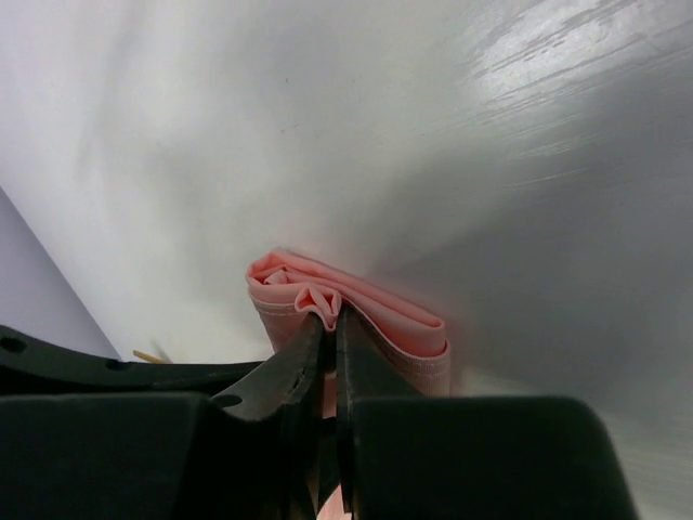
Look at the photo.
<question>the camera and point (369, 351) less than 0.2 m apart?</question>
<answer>Yes</answer>
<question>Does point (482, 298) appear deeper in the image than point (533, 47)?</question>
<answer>Yes</answer>
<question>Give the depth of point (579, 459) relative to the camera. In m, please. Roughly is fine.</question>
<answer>Roughly 0.03 m</answer>
